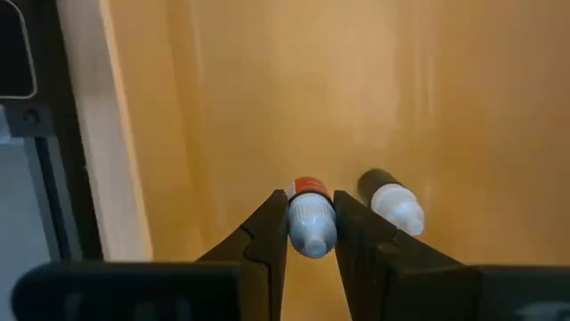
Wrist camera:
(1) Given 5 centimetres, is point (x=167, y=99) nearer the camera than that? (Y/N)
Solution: N.
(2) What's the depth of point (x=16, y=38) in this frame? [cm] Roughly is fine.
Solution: 12
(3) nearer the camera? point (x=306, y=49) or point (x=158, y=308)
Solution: point (x=158, y=308)
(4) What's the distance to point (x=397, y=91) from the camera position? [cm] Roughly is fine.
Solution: 14
